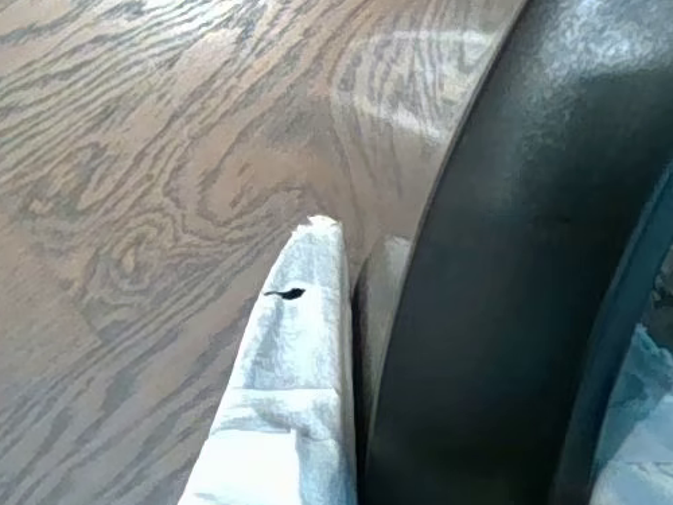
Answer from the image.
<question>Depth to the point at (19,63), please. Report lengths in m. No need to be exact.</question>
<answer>About 0.60m.</answer>
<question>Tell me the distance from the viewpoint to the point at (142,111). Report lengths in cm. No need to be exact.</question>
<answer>About 60cm.</answer>
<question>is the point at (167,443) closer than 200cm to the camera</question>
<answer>Yes.</answer>
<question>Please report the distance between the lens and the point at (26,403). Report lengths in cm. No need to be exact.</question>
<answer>About 64cm.</answer>
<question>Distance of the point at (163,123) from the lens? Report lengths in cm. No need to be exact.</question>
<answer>About 60cm.</answer>
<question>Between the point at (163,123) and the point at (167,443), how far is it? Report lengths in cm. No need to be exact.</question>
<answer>About 23cm.</answer>
